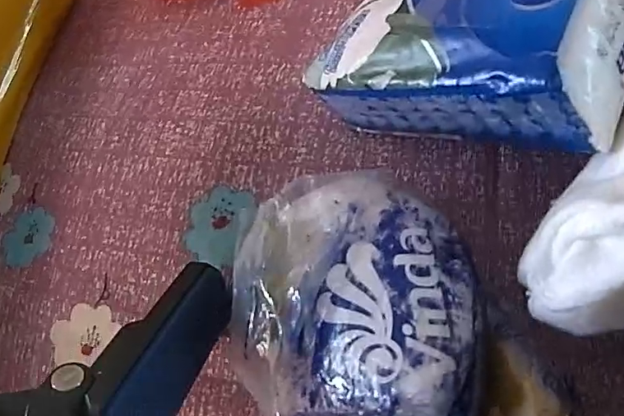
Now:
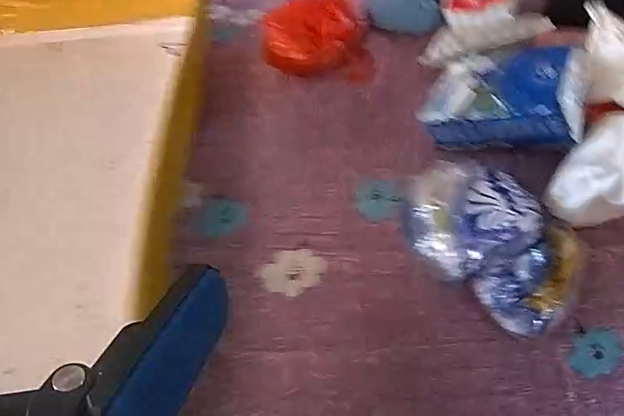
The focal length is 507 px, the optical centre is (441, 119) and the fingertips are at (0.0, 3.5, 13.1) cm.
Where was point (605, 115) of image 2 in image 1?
out of view
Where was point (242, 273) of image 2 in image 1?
[30, 328]
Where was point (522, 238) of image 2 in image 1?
[408, 411]
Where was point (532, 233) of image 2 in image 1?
[430, 404]
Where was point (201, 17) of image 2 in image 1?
out of view
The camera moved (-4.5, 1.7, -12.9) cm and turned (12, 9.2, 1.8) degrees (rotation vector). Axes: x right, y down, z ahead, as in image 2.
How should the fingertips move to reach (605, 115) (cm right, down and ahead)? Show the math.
In image 1: out of view, so can't triangulate
Depth ≈ 23.4 cm
Right of the camera ≈ 7.9 cm
Down from the camera ≈ -0.2 cm
Offset = (right, down, depth) − fingertips = (7.9, -0.2, 23.4) − (0.0, 3.5, 13.1) = (7.9, -3.7, 10.3) cm
Between the fingers? no
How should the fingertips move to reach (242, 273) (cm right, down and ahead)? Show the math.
In image 1: (30, 328)
Lens distortion: too large to triangulate
Depth ≈ 19.5 cm
Right of the camera ≈ -8.4 cm
Down from the camera ≈ 6.5 cm
Offset = (right, down, depth) − fingertips = (-8.4, 6.5, 19.5) − (0.0, 3.5, 13.1) = (-8.4, 3.0, 6.4) cm
Between the fingers? no
